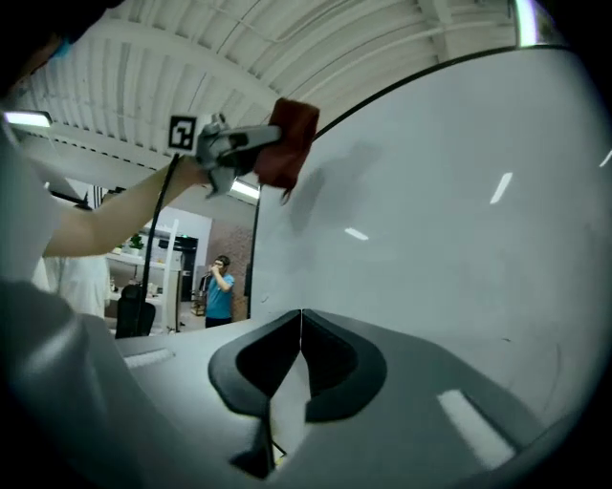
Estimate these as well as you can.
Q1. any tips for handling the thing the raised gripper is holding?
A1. Keep a firm grip on the reddish-brown cloth so it doesn't slip out while it's moved over the board.

Q2. What's the camera depth reading for the surface at (241,116)?
A2. 104.8 cm

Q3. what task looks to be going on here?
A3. Someone appears to be wiping a whiteboard with a cloth held in a hand-held gripper.

Q4. Can you tell how far the spot at (286,143) is from the camera?
A4. 20.9 cm

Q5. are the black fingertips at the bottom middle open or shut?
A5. shut, tips together

